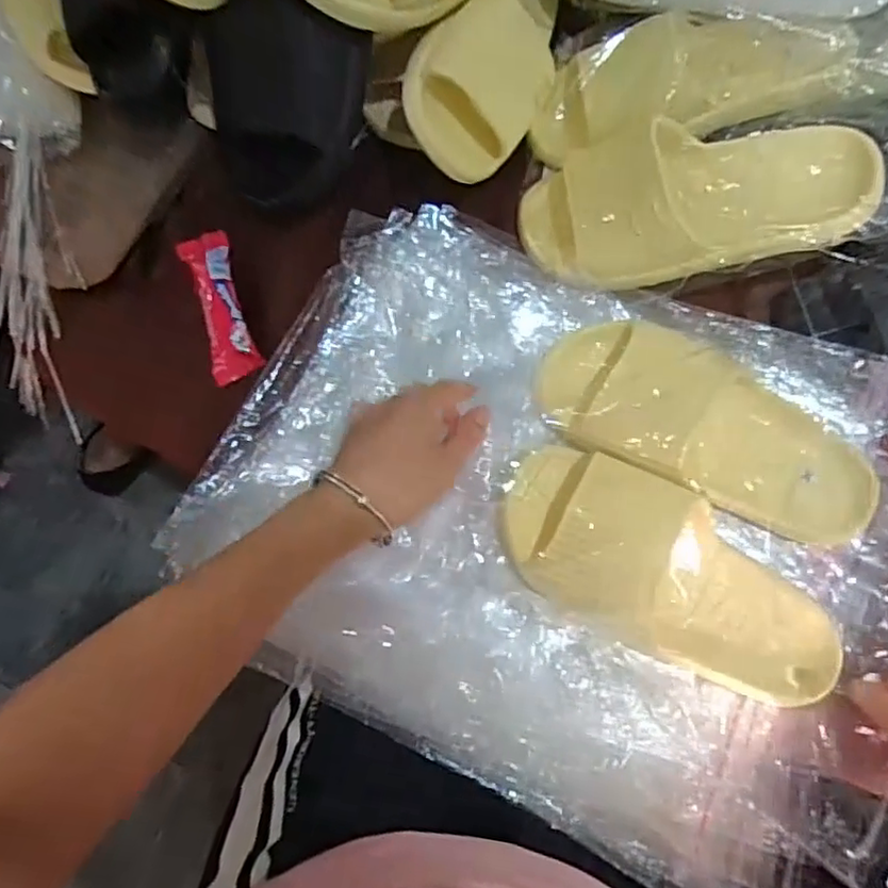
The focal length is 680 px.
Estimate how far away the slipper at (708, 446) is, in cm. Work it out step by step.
Edge pixels: (543, 357), (877, 507)
Physical span across the line of sight ≈ 25.0 cm
Span in the image = √((877 − 543)² + (507 − 357)²) = 366 px
Distance = focal length × physical span / span in the image = 680 × 25.0 / 366 = 46.4 cm
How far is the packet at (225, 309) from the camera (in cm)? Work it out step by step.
Edge pixels: (198, 236), (242, 378)
Physical span across the line of sight ≈ 11.2 cm
Span in the image = √((242 − 198)² + (378 − 236)²) = 149 px
Distance = focal length × physical span / span in the image = 680 × 11.2 / 149 = 51.1 cm
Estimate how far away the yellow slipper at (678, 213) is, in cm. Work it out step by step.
Edge pixels: (517, 232), (879, 152)
Physical span across the line of sight ≈ 26.5 cm
Span in the image = √((879 − 517)² + (232 − 152)²) = 371 px
Distance = focal length × physical span / span in the image = 680 × 26.5 / 371 = 48.6 cm
